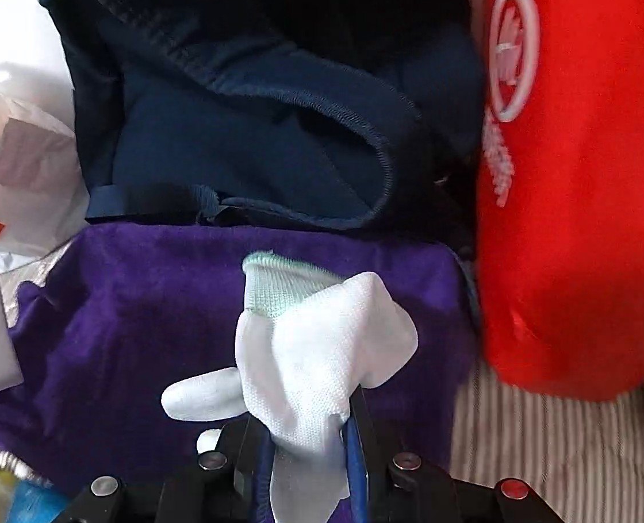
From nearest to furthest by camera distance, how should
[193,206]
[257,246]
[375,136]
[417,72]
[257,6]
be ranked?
[375,136]
[257,6]
[417,72]
[257,246]
[193,206]

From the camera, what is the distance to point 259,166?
0.276 meters

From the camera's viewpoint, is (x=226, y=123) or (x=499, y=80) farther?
(x=226, y=123)

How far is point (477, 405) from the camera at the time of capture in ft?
0.603

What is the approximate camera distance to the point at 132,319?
0.814ft

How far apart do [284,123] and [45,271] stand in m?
0.320

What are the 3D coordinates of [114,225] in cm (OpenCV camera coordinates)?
(-18.3, -3.7, 27.5)

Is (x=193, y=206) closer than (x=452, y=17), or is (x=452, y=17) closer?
(x=452, y=17)

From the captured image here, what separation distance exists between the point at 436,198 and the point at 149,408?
9.12 inches

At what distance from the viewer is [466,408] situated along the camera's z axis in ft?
0.601

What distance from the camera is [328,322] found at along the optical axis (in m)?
0.102

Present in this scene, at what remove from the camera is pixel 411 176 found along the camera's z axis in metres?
0.172

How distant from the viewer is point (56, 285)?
253mm

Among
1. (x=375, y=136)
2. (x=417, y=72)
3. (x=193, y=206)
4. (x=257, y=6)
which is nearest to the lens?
(x=375, y=136)

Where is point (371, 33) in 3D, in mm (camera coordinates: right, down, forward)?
(34, -155, 200)

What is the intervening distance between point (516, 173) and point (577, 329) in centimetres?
7.9

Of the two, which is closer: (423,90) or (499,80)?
(499,80)

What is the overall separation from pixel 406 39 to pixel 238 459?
0.247 metres

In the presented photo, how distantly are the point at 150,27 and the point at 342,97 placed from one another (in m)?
0.130

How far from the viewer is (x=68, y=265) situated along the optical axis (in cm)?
26.7

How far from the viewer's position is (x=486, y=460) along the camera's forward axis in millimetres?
161

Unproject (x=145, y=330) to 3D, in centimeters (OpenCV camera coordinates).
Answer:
(-13.5, 5.0, 24.1)

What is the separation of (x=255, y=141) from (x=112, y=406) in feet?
0.769
